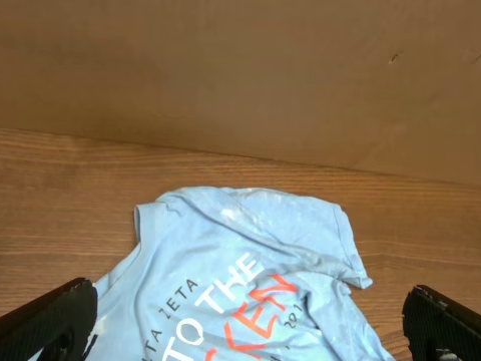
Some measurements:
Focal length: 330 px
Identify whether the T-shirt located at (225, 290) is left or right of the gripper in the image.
left
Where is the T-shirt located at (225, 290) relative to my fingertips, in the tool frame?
left by 35 millimetres / down by 230 millimetres / forward by 236 millimetres
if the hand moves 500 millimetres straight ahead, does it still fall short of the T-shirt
no
